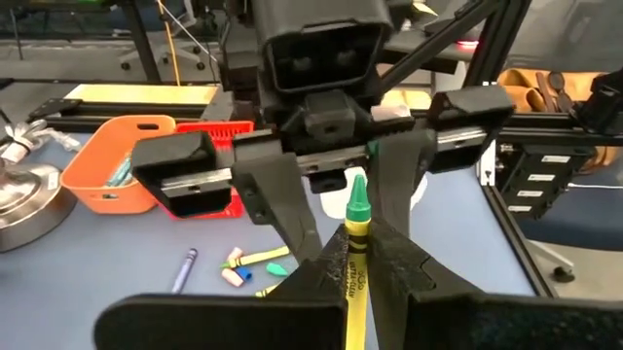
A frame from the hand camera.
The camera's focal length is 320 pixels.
Tell me the distance between the camera and the crayon at [354, 233].
a: 9 centimeters
b: 4 centimeters
c: 6 centimeters
=> a
Give me the depth of the spot at [494, 200].
a: 24 centimeters
b: 14 centimeters
c: 78 centimeters
d: 43 centimeters
=> d
Give me the depth of the spot at [99, 59].
a: 194 centimeters
b: 275 centimeters
c: 391 centimeters
d: 136 centimeters
=> b
Which of the spot at [407, 138] and the spot at [96, 22] is at the greater distance from the camera?
a: the spot at [96, 22]
b: the spot at [407, 138]
=> a
